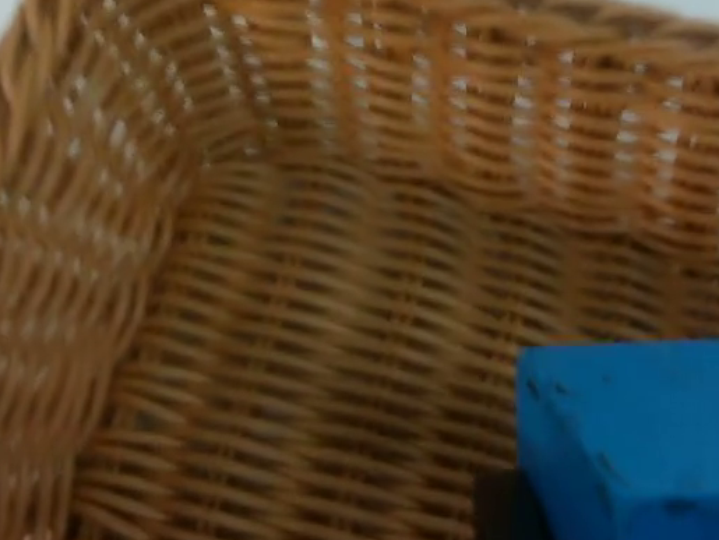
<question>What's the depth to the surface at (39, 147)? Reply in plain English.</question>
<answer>Around 182 mm.</answer>
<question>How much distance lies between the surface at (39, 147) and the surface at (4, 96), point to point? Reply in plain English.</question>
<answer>Roughly 12 mm in a straight line.</answer>
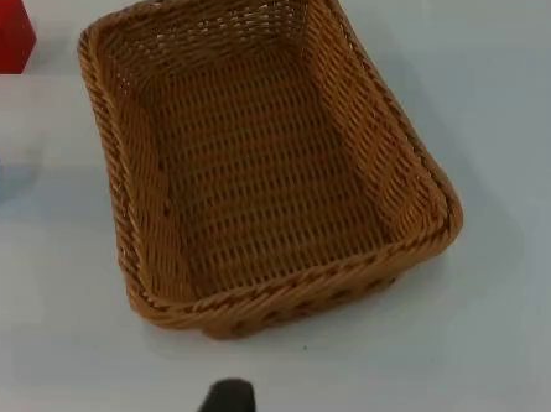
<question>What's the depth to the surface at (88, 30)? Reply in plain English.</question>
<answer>Around 560 mm.</answer>
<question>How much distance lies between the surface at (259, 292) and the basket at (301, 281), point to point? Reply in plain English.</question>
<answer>Roughly 23 mm in a straight line.</answer>
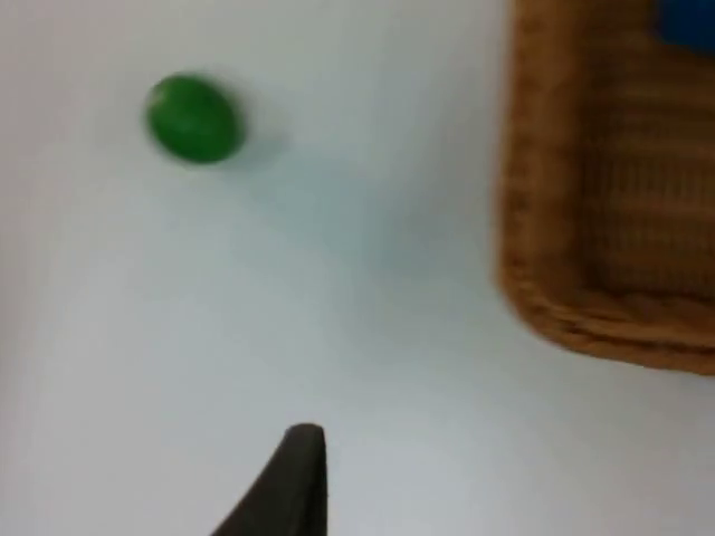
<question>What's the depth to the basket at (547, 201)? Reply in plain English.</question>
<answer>Around 292 mm.</answer>
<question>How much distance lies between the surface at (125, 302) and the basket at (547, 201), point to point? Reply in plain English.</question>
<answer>Roughly 209 mm in a straight line.</answer>
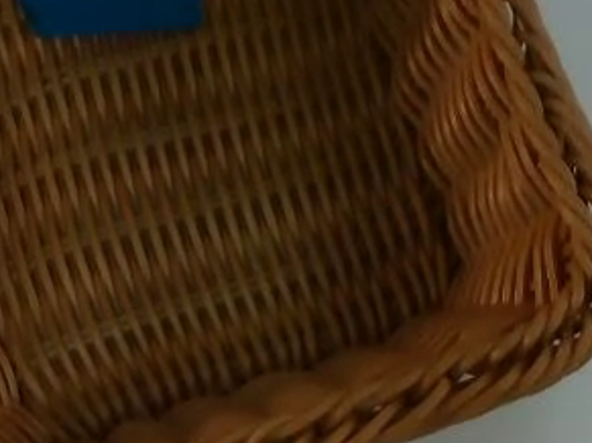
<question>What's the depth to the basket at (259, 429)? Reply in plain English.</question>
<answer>Around 288 mm.</answer>
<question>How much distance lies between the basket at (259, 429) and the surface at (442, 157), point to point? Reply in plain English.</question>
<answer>Roughly 103 mm in a straight line.</answer>
